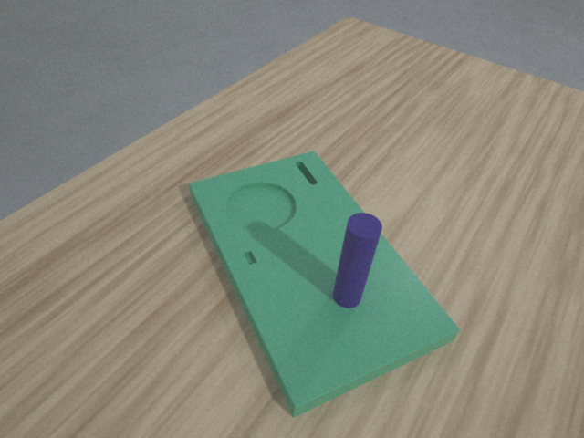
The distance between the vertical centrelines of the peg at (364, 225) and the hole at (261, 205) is 8.8 centimetres.
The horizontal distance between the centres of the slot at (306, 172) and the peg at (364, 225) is 11.0 centimetres.
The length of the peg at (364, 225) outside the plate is 5.9 centimetres.
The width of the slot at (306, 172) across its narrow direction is 0.6 centimetres.
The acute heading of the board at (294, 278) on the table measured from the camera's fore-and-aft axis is 29°.
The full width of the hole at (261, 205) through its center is 4.8 centimetres.
